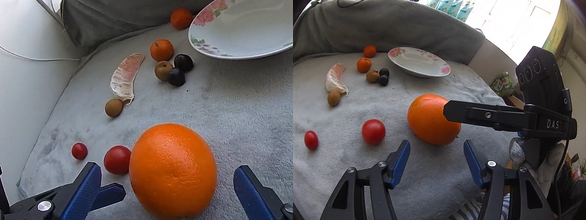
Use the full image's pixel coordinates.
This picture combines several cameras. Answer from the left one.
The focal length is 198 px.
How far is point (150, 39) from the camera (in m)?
0.39
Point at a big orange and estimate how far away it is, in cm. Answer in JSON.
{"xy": [173, 171], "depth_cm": 11.6}
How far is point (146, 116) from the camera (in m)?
0.25
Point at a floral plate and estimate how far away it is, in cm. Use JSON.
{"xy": [255, 22], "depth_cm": 22.9}
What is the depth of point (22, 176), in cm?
39.3
